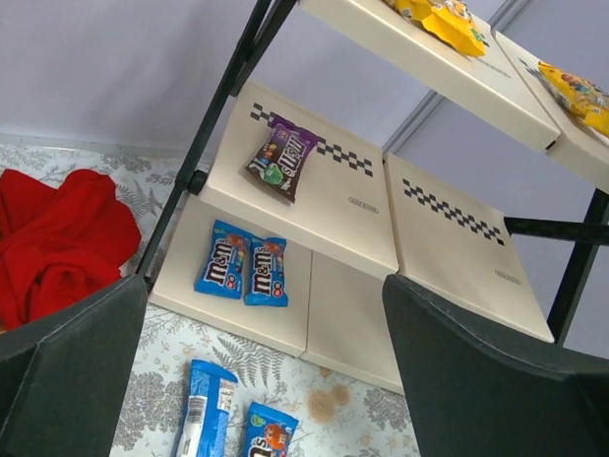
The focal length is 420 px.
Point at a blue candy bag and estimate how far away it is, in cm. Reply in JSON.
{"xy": [213, 382], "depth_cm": 51.0}
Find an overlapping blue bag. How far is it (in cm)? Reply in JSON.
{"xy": [222, 272], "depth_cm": 59.1}
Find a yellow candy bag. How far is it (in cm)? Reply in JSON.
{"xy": [584, 99], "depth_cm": 38.8}
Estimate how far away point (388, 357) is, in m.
0.66
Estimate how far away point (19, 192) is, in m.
0.56
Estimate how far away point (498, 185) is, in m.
0.83
